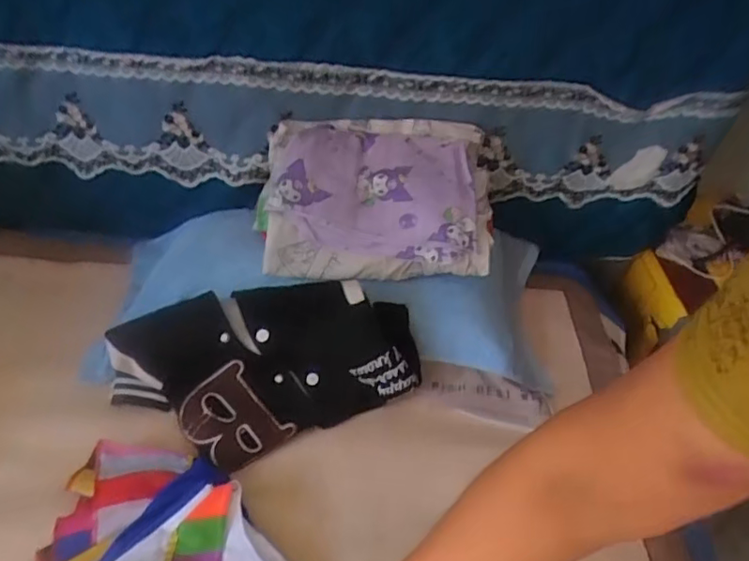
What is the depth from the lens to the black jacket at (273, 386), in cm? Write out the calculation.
Opposite edges: (113, 404), (394, 303)
Physical size across the view ≈ 38.6 cm
Size in pixels = √((394 − 113)² + (404 − 303)²) = 299 px
Focal length ≈ 570 px
Depth = focal length × physical size ÷ size in pixels = 570 × 38.6 ÷ 299 = 73.6 cm
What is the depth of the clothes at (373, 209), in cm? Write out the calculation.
Opposite edges: (257, 204), (490, 206)
Physical size across the view ≈ 33.7 cm
Size in pixels = √((490 − 257)² + (206 − 204)²) = 233 px
Depth = focal length × physical size ÷ size in pixels = 570 × 33.7 ÷ 233 = 82.4 cm
